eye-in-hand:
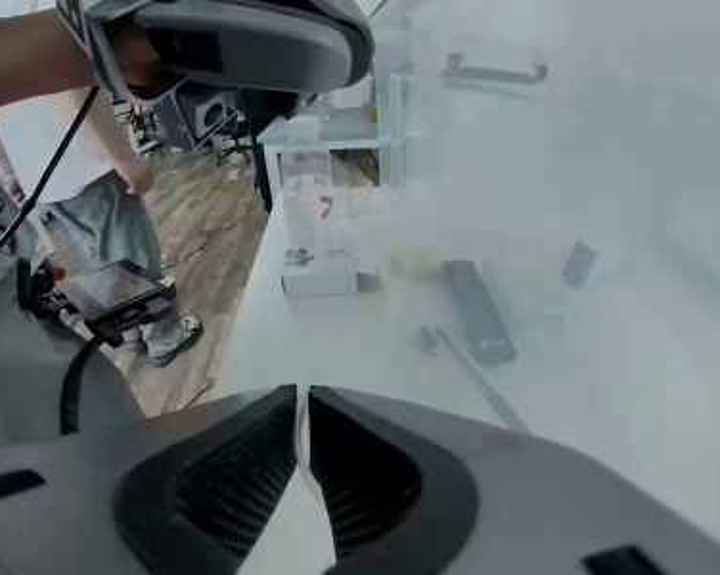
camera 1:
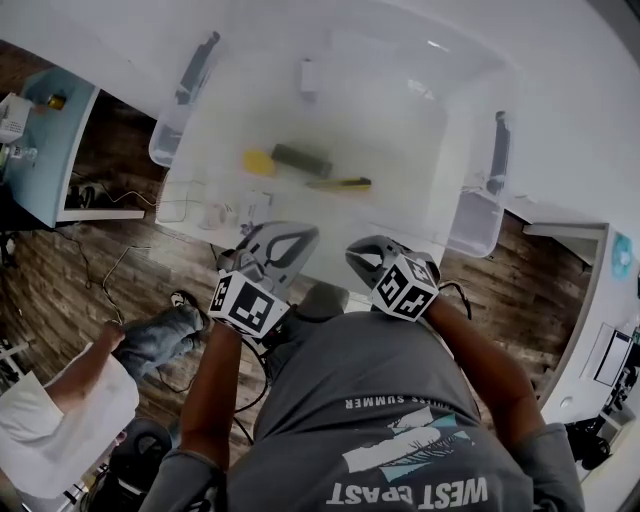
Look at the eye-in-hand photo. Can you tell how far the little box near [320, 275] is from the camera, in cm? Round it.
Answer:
about 33 cm
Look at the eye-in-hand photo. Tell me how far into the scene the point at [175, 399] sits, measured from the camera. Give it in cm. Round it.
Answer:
about 96 cm
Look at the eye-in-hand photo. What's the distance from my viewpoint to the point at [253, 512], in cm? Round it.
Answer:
about 8 cm
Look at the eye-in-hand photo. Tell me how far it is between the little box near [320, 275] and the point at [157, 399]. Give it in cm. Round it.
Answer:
about 107 cm
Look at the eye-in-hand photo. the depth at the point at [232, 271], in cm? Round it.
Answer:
about 152 cm
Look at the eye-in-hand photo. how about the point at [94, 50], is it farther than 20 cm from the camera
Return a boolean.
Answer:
false
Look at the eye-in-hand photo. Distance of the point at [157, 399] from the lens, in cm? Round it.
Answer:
about 95 cm
